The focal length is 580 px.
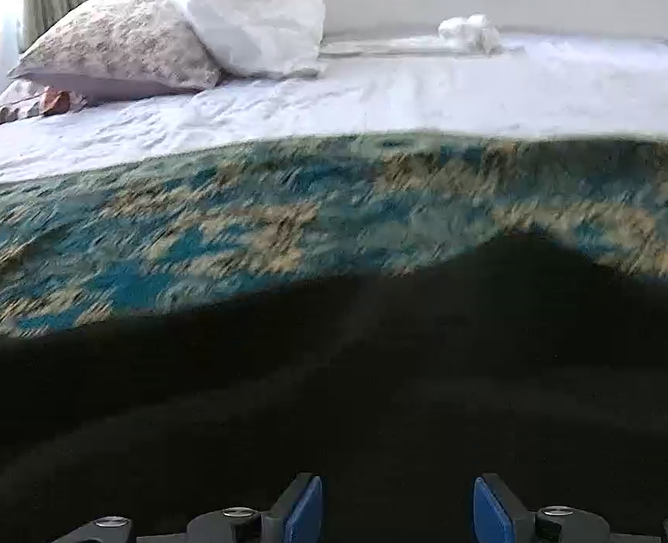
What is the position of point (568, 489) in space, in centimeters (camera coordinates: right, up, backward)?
(7.4, -6.9, -16.6)

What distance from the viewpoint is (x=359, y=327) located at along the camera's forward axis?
0.749 feet

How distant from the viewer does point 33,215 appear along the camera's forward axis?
19.62 inches

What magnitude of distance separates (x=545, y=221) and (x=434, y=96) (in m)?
0.427

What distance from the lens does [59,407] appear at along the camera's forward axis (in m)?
0.206

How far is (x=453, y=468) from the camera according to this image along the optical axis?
0.181m

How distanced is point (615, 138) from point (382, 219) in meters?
0.229

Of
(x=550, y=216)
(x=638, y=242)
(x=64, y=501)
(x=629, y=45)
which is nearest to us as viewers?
(x=64, y=501)

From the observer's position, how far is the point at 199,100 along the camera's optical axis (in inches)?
34.78

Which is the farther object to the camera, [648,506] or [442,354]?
[442,354]

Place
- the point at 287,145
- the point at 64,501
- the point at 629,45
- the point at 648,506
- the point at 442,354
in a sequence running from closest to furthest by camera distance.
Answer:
the point at 648,506, the point at 64,501, the point at 442,354, the point at 287,145, the point at 629,45

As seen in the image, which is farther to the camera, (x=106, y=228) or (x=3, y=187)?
(x=3, y=187)

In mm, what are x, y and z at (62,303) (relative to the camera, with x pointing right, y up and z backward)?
(-168, -16, -332)

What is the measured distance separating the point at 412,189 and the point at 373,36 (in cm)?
115.4

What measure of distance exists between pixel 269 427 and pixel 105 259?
239 mm

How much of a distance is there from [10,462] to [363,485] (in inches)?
5.33

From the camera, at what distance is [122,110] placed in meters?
0.924

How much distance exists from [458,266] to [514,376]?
0.226ft

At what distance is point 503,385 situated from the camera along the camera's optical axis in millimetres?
206

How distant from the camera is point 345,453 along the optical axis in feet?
0.611

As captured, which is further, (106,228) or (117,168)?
(117,168)

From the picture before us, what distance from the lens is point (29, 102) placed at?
1.215 metres

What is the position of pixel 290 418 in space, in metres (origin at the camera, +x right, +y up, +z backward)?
(-0.015, -0.050, -0.195)
